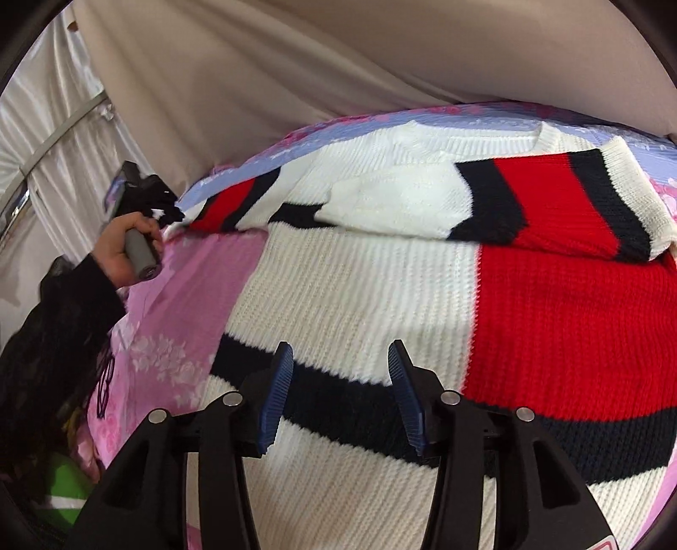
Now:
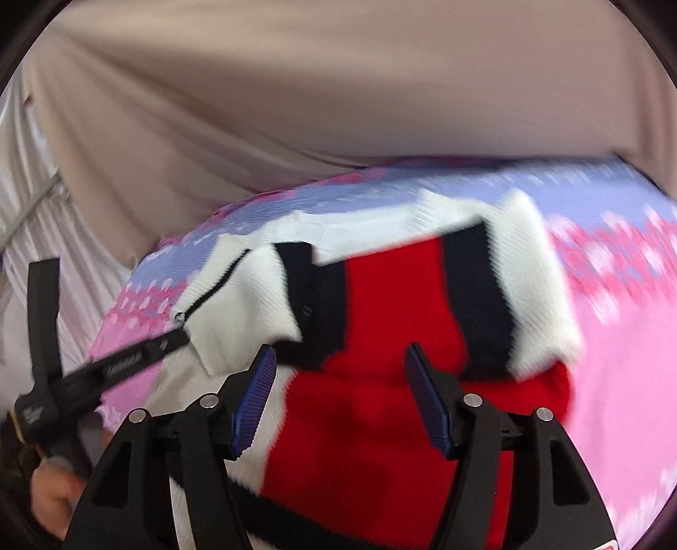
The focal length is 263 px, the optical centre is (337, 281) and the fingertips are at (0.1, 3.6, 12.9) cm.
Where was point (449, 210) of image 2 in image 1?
[565, 139]
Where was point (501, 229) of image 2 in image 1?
[611, 160]
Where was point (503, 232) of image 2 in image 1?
[613, 161]
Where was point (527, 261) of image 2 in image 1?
[636, 184]
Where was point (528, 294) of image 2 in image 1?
[643, 205]
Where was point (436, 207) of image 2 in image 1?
[554, 136]
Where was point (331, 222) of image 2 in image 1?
[455, 135]
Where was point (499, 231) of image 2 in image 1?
[609, 160]
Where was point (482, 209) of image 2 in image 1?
[590, 144]
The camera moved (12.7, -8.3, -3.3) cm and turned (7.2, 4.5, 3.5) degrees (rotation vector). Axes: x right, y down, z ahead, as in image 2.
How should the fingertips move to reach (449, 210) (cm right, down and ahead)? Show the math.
Same point in image 1: (565, 139)
Lens distortion: too large to triangulate
Depth ~ 25.8 cm
Right of the camera ~ 12.2 cm
Down from the camera ~ -7.7 cm
From the fingertips = (right, down, depth) - fingertips = (12.2, -7.7, 25.8) - (0.1, 3.6, 12.9) = (12.1, -11.3, 12.9) cm
Between the fingers? no
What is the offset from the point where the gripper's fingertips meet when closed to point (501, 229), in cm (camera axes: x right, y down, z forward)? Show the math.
Same point in image 1: (611, 160)
Lens distortion: too large to triangulate
Depth ~ 21.1 cm
Right of the camera ~ 15.7 cm
Down from the camera ~ -5.0 cm
From the fingertips = (right, down, depth) - fingertips = (15.7, -5.0, 21.1) - (0.1, 3.6, 12.9) = (15.6, -8.6, 8.2) cm
Between the fingers? no
